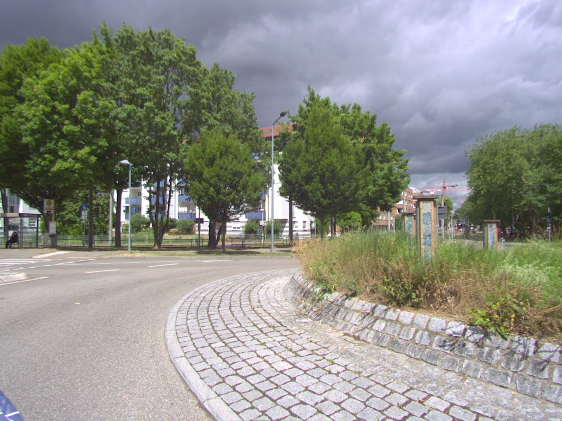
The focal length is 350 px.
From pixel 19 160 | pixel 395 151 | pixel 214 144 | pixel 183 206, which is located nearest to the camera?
pixel 214 144

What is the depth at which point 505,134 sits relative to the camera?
208 feet

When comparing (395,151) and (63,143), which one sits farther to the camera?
(395,151)

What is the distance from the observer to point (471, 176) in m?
67.5

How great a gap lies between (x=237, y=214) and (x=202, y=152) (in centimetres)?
410

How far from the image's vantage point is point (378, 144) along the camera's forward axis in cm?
3512

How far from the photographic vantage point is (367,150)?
3052 centimetres

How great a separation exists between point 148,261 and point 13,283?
771 centimetres

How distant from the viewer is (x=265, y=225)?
137 ft

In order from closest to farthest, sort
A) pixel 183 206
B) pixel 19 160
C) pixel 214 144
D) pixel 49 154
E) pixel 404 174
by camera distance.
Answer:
1. pixel 214 144
2. pixel 49 154
3. pixel 19 160
4. pixel 404 174
5. pixel 183 206

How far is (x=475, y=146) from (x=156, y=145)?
67.2 meters

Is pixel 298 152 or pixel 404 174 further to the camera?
pixel 404 174

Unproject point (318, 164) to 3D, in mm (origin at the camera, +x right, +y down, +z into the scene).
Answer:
(2212, -2660, 20862)

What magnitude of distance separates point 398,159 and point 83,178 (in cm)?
2704

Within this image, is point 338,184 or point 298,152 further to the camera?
point 298,152

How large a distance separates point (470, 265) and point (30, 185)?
82.7 ft

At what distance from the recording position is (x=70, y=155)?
1959 centimetres

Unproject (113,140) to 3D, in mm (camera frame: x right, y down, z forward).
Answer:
(-9898, -4003, 20192)

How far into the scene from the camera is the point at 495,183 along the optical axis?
60769mm

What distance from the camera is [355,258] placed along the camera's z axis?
517cm

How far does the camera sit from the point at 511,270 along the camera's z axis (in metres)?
3.64

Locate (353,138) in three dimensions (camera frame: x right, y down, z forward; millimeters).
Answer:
(5905, -5739, 29227)

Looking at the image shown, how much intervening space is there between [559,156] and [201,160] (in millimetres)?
39461
